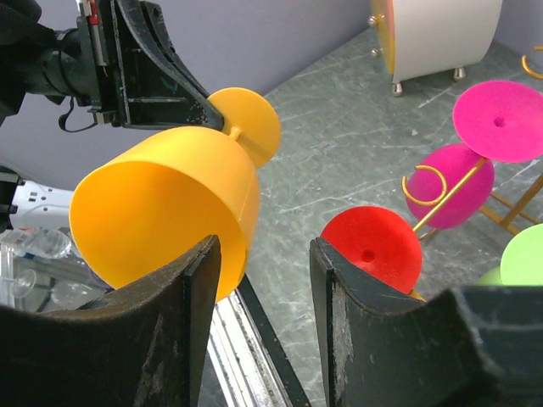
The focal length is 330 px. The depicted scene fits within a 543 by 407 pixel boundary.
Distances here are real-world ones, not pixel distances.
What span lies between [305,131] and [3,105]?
550mm

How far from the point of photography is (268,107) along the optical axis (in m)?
0.27

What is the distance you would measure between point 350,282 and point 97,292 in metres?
0.75

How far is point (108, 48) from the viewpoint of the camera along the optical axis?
25.0 centimetres

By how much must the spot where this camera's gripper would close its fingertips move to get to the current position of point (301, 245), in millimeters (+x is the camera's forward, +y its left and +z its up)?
(481, -48, -67)

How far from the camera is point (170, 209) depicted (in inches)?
6.82

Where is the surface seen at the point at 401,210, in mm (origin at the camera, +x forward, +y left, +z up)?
(603, -224, -17)

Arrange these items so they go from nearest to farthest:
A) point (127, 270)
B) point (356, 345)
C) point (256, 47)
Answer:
point (356, 345), point (127, 270), point (256, 47)

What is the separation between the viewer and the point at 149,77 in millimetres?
268

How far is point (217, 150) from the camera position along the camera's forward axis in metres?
0.16

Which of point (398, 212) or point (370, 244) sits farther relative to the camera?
point (398, 212)

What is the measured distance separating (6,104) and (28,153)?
0.49 meters

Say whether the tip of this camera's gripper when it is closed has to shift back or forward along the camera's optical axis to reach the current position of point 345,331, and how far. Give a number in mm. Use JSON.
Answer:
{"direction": "back", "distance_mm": 72}

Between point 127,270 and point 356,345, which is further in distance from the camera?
point 127,270

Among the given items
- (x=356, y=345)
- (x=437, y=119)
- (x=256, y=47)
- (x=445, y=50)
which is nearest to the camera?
(x=356, y=345)

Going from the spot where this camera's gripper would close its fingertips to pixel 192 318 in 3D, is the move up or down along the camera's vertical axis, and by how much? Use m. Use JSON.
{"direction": "down", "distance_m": 0.019}

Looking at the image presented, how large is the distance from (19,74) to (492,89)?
0.40 metres

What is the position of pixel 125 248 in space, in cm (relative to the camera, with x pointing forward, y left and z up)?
(16.9, 7.7, -2.4)

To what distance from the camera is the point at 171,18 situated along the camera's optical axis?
2.091 feet

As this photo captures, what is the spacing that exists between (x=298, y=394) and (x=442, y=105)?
1.981 feet

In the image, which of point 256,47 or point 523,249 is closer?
point 523,249

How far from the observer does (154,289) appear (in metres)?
0.09

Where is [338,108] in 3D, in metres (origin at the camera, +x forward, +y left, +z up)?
(0.749, -0.137, 0.209)

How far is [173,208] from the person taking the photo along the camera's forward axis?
0.17m

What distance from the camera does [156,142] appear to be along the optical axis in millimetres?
154

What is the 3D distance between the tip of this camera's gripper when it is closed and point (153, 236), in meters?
0.07

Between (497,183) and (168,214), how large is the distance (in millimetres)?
593
